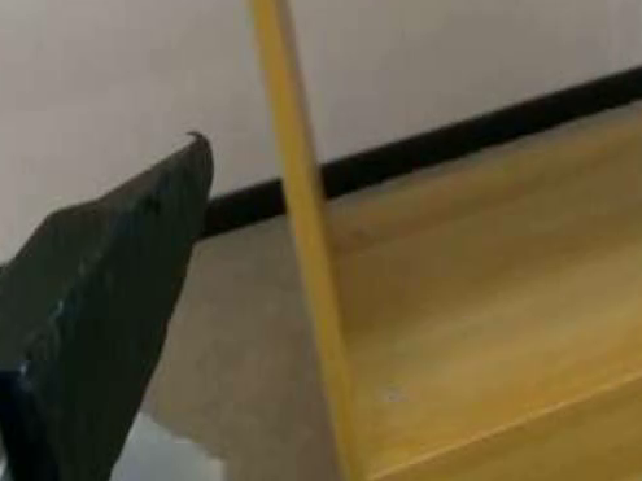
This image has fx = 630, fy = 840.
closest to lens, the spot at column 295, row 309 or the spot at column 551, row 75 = spot at column 295, row 309
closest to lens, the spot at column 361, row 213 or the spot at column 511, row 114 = spot at column 361, row 213
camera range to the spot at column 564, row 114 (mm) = 1077
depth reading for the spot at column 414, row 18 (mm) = 1011
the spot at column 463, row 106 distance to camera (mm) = 1070
